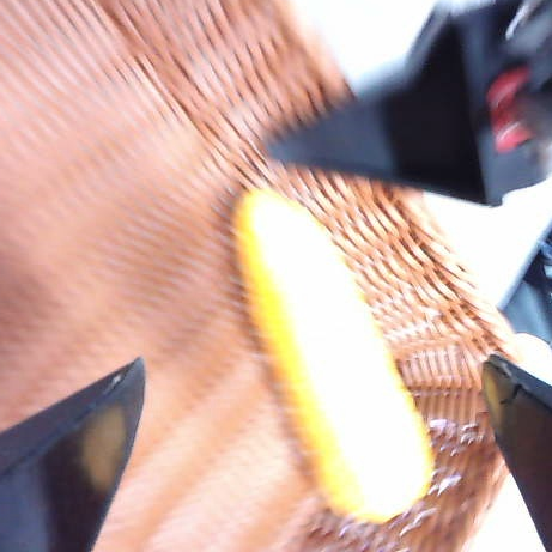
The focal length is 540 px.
> Which half of the photo could you skip when looking for the part of the wicker basket located at 36,267, left or right?
right
> To keep the part of the wicker basket located at 36,267 in the shot while discarding one half, left or right, which half goes?
right
